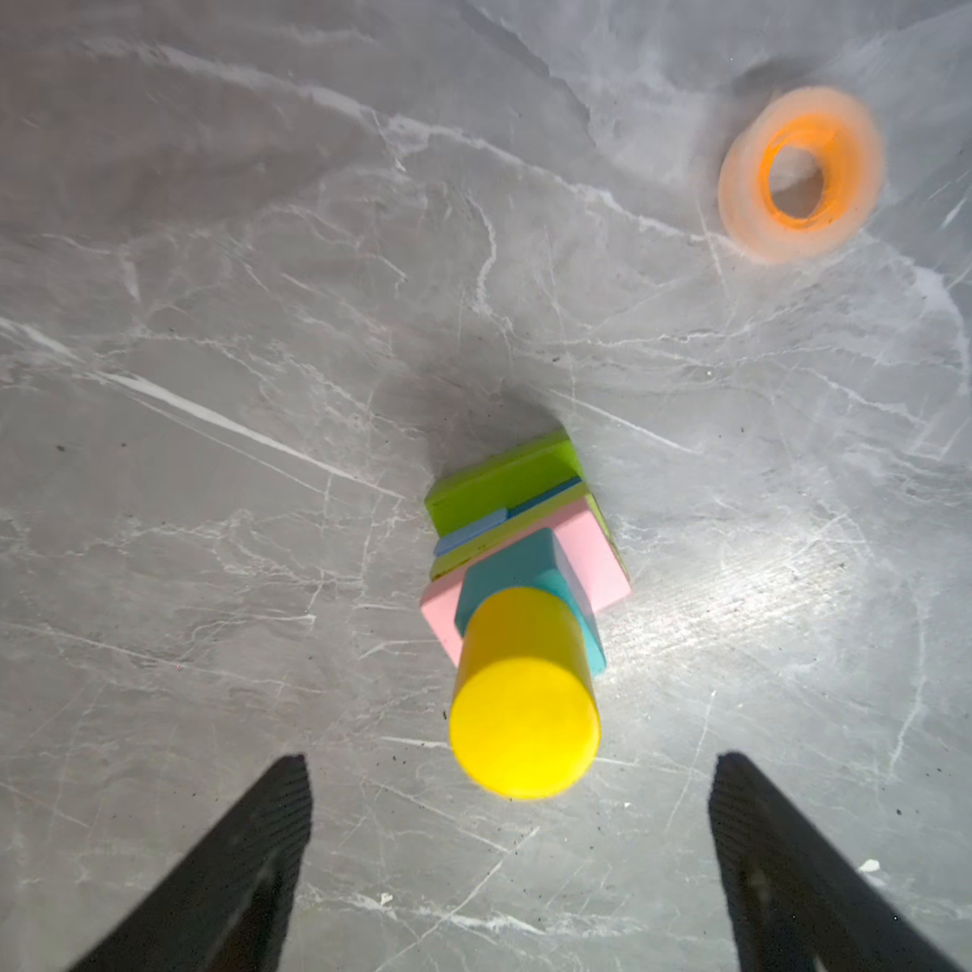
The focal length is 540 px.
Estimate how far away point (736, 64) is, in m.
0.20
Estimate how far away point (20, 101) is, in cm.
21.0
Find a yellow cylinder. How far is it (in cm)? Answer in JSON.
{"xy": [523, 714], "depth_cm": 10.4}
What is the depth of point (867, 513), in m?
0.24
